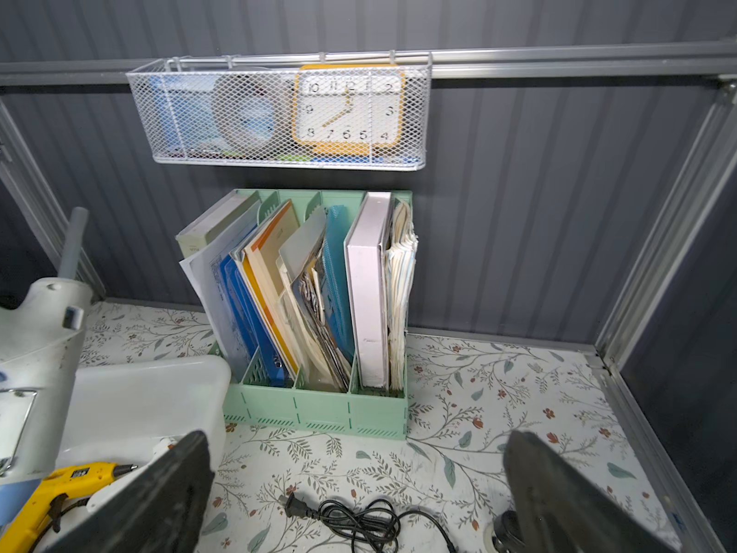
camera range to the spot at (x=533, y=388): 55 cm
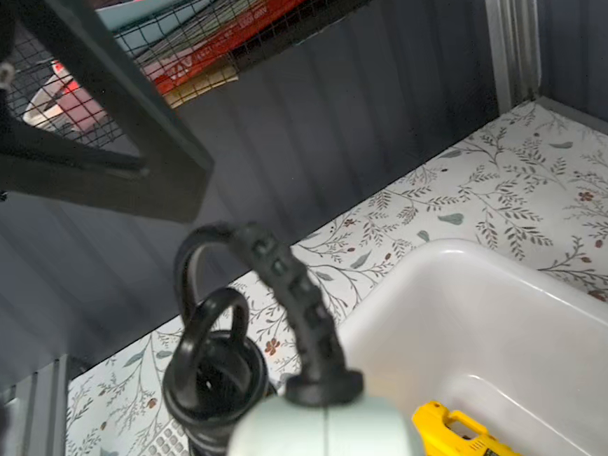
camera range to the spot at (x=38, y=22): 11 cm
